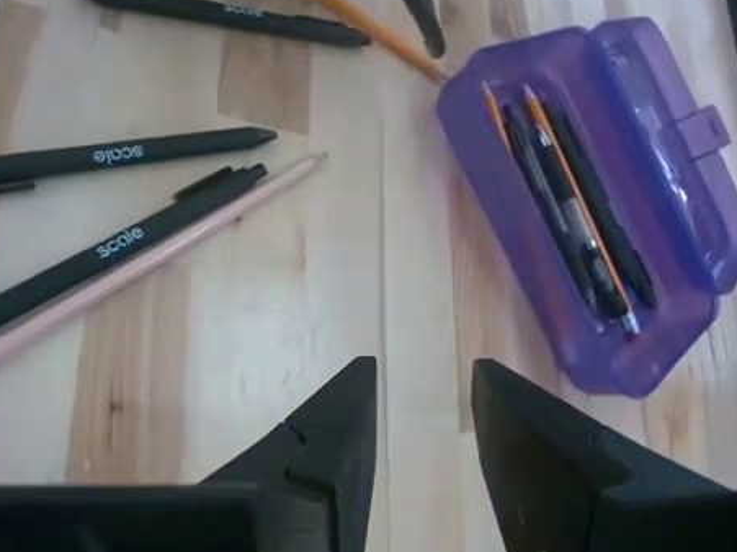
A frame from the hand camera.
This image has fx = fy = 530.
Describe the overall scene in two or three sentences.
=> A wooden surface with a striped, light-toned grain holds several black pens and some pencils, along with an open purple container that has more writing tools inside. Two dark gripper fingers reach in from the bottom of the view.
Between the pale pencil at x=131, y=275 and the purple supply box at x=603, y=201, how much farther out is the latter (centimeters)? Leave out the unit.
=> 15.7
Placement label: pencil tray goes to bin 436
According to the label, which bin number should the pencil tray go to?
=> Bin 436
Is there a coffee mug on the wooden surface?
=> No, there isn't.
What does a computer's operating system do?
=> It manages the computer's hardware and lets other programs run.
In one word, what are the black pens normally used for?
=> Writing
